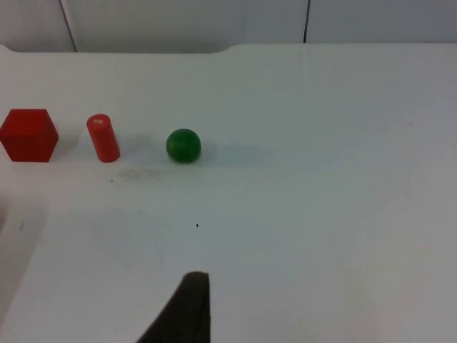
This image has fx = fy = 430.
required jaw opening for the green ball at pixel x=183, y=145: 44 mm
the upright red cylinder at pixel x=104, y=138 span across: 28 mm
true length of the upright red cylinder at pixel x=104, y=138: 66 mm
